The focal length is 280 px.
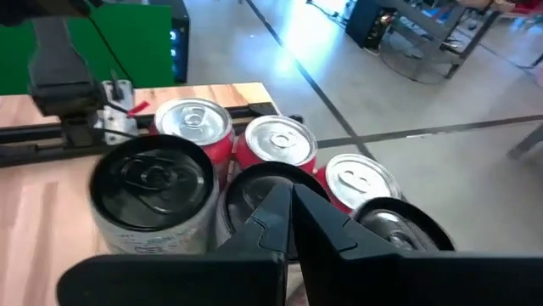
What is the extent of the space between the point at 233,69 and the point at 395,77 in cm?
167.1

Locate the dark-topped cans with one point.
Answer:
(153, 184)

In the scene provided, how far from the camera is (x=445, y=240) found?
0.135 m

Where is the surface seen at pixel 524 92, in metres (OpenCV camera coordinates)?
(2.985, -0.680, 3.208)

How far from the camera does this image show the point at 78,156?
1.536 feet

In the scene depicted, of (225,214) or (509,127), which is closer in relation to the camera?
(225,214)

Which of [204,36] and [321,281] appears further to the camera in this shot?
[204,36]

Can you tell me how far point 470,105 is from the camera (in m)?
2.710

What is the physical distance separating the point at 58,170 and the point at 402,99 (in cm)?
265.1

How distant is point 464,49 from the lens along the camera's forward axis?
9.805 feet

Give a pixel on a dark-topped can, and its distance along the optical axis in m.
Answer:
(250, 189), 0.134 m

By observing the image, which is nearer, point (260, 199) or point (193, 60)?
point (260, 199)

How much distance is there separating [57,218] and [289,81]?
215.8cm

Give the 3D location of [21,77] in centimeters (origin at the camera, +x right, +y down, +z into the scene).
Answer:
(-108.1, -31.4, 118.6)

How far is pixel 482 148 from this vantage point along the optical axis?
2.246 metres

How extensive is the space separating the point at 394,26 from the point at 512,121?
1561mm

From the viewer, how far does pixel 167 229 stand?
0.368 ft

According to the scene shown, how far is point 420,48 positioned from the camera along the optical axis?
307.4 centimetres

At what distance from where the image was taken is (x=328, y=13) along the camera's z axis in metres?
3.650
